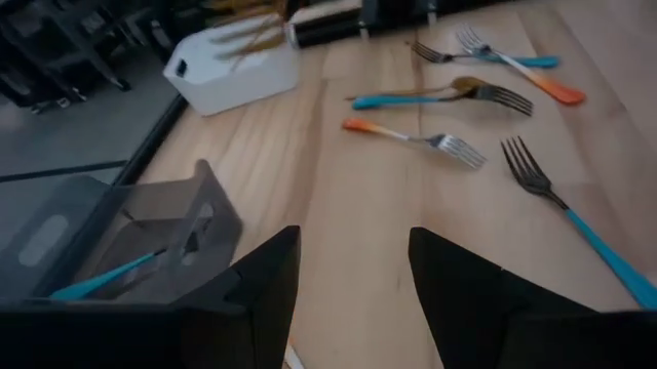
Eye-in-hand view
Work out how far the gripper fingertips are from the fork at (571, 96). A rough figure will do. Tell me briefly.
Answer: 333 millimetres.
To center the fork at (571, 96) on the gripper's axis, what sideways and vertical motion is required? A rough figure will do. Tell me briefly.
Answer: Move the gripper 228 millimetres right and 29 millimetres up.
